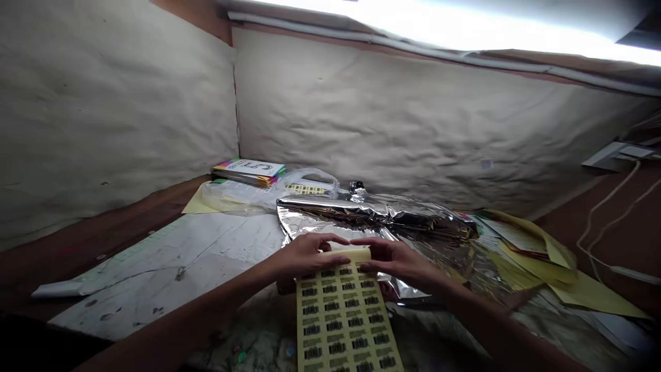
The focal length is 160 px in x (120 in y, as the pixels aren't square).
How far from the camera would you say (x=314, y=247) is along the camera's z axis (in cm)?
26.8

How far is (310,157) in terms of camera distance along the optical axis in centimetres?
61.7

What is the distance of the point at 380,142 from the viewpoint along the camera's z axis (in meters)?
0.54

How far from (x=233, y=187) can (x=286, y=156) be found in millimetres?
242

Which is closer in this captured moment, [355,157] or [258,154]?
[355,157]

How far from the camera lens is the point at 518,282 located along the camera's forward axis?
377mm

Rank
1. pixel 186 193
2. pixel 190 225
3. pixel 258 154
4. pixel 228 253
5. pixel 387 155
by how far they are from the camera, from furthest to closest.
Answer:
pixel 258 154 > pixel 387 155 > pixel 186 193 > pixel 190 225 > pixel 228 253

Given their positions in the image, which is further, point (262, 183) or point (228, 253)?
point (262, 183)

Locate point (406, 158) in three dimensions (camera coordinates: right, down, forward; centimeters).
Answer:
(28.5, -12.3, 55.0)

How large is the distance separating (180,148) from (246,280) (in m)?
0.42

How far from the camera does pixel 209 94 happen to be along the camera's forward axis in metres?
0.42

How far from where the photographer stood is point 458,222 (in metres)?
0.49

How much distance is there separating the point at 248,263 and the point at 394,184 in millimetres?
562

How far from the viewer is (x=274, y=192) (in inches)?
19.63

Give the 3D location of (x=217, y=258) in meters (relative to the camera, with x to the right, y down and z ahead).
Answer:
(-0.208, 0.190, 0.319)

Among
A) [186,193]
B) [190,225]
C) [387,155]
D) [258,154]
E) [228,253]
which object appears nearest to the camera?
[228,253]

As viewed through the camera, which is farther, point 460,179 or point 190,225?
point 460,179

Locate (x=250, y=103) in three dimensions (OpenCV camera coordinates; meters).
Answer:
(-0.234, -0.352, 0.522)

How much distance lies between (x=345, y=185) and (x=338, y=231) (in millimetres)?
283

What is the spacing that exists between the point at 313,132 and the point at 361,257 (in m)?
0.49

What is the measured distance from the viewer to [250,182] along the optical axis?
55.6 cm

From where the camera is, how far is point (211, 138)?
484mm

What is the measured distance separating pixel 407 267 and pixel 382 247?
0.191 feet
